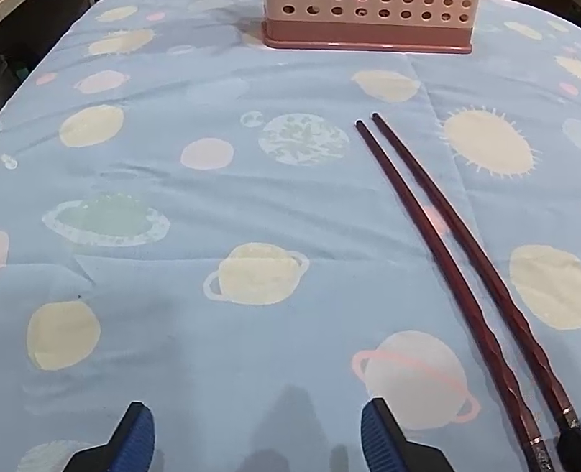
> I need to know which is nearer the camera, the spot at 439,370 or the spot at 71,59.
spot at 439,370
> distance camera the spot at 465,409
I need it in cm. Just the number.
15.3
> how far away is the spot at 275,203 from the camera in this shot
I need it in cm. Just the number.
22.1
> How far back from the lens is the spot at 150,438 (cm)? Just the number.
10.9
